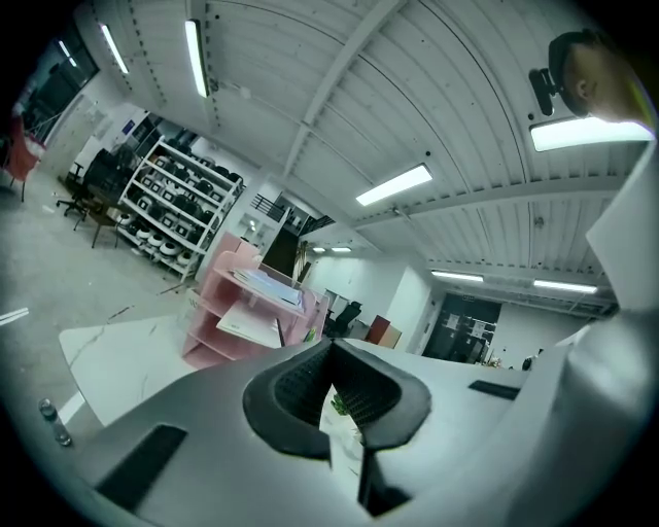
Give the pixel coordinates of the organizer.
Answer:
[222,327]

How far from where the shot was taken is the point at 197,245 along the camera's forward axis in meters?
2.040

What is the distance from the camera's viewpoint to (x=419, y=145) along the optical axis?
4.507ft

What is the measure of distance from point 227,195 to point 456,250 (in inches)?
175.50

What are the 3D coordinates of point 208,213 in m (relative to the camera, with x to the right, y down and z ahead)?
(-2.081, -0.837, 2.211)

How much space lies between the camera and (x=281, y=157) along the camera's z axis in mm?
2690

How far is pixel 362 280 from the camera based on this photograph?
4.401 metres

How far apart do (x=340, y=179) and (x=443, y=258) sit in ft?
9.672

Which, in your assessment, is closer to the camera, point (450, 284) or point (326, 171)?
point (326, 171)

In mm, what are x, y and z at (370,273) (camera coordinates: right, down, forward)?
(1146, 316, 4320)

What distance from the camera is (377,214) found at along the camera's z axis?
3096mm

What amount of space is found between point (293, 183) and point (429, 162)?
2.630 meters

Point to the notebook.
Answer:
(269, 285)

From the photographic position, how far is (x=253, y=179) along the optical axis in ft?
9.066

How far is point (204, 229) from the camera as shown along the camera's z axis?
222.2 centimetres

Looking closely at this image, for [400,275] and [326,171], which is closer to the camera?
[326,171]

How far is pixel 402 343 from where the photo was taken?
3.580 metres

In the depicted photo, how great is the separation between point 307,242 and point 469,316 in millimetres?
5948
